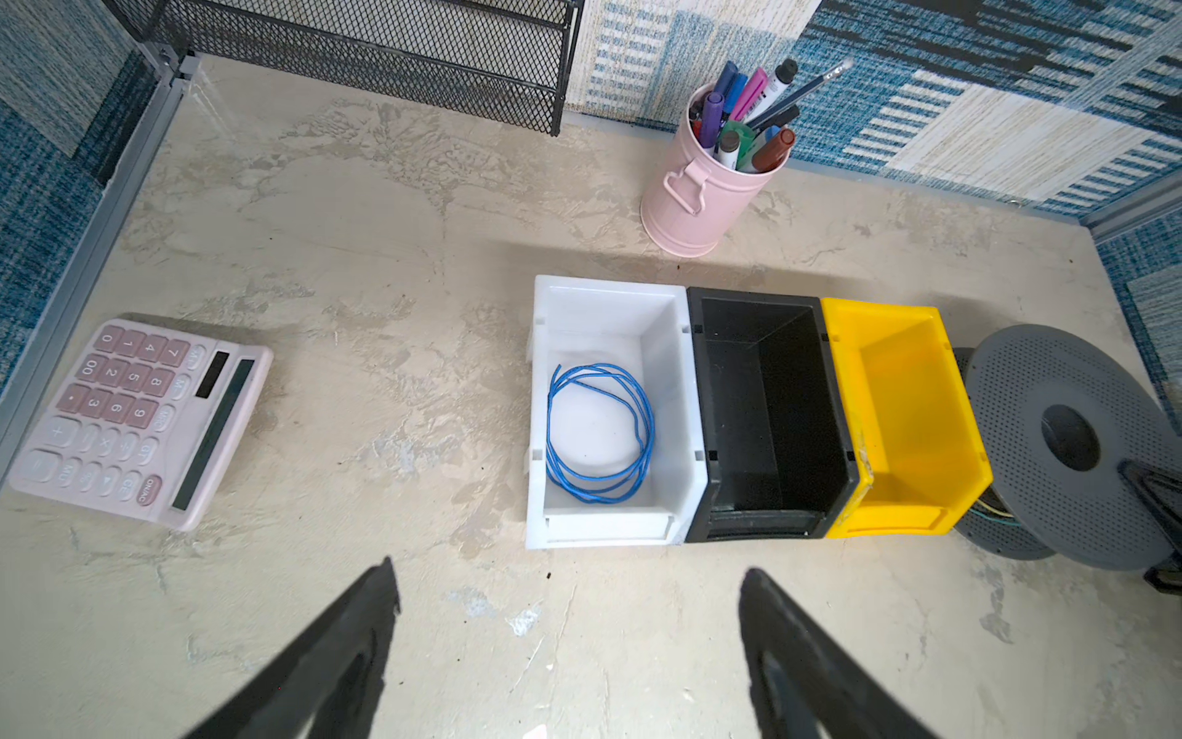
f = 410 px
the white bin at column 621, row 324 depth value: 36.3 cm.
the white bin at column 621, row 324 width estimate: 12.1 cm.
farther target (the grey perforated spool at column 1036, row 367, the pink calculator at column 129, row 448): The grey perforated spool.
